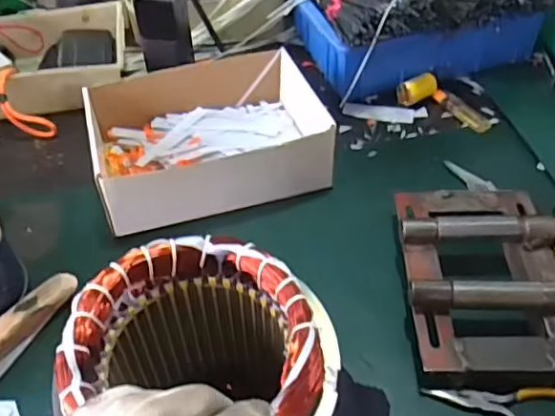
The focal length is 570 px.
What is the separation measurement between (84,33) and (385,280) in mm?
573

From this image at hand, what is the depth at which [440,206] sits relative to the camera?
1.856 ft

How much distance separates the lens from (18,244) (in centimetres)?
57.3

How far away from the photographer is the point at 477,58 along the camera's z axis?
0.759m

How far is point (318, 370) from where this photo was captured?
0.975 ft

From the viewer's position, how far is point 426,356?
0.448 metres

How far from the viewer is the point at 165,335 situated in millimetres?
356

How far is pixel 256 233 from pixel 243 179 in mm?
56

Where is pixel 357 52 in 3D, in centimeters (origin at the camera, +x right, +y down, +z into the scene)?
(9.5, -18.6, 67.8)

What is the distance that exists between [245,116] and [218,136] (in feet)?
0.179

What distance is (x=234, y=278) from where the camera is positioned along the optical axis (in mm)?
349

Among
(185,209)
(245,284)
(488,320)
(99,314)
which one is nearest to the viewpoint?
(99,314)

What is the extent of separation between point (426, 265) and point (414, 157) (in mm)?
185

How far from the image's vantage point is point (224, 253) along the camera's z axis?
0.342 m

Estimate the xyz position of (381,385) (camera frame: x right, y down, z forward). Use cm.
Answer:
(8.4, 14.5, 46.1)

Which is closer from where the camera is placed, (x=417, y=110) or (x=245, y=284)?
(x=245, y=284)

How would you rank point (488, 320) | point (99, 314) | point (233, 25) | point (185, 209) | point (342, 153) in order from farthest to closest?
point (233, 25), point (342, 153), point (185, 209), point (488, 320), point (99, 314)

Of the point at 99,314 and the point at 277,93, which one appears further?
the point at 277,93

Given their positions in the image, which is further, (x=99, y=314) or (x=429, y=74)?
(x=429, y=74)

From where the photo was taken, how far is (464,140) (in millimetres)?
689

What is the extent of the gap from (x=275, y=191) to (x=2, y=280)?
27.1cm

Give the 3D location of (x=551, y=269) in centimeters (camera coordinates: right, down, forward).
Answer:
(24.1, 5.4, 50.5)
